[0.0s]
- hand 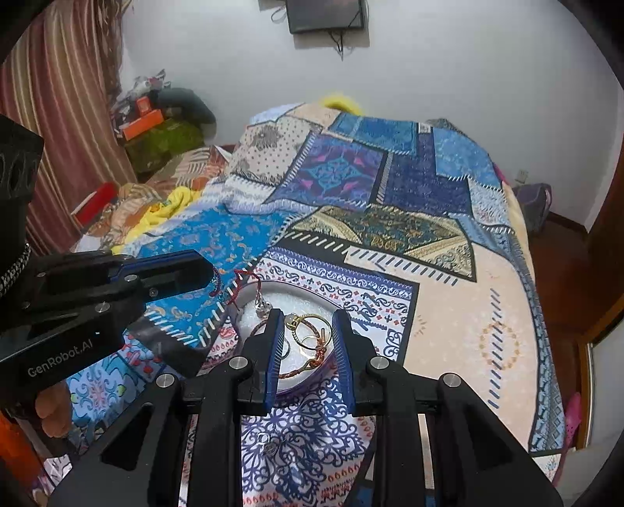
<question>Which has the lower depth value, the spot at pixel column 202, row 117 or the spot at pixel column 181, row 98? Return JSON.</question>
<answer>{"estimate": "spot at pixel column 181, row 98"}</answer>
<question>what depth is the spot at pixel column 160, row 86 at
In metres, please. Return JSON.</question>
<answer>{"estimate_m": 1.119}</answer>
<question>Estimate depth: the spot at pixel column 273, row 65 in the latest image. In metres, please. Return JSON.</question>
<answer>{"estimate_m": 1.079}</answer>
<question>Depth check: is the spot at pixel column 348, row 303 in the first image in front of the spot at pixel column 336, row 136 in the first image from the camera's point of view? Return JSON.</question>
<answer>{"estimate": true}</answer>
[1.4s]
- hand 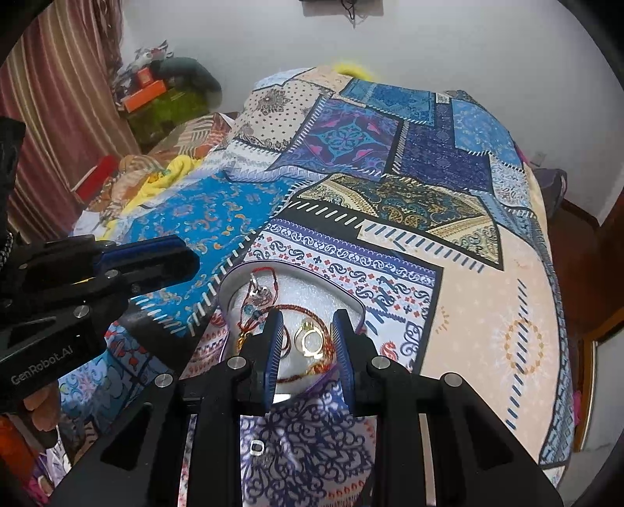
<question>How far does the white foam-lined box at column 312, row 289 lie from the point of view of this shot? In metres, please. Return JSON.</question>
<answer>{"estimate_m": 0.166}</answer>
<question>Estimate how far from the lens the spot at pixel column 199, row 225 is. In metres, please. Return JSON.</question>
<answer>{"estimate_m": 0.261}</answer>
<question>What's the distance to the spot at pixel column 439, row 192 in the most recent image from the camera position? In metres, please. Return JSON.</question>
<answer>{"estimate_m": 0.303}</answer>
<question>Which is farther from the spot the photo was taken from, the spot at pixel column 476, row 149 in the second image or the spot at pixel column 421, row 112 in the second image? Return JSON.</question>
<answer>{"estimate": "spot at pixel column 421, row 112 in the second image"}</answer>
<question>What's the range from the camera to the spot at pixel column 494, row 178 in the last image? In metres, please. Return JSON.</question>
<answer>{"estimate_m": 0.348}</answer>
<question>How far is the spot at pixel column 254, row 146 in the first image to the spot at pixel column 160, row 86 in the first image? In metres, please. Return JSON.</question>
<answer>{"estimate_m": 1.391}</answer>
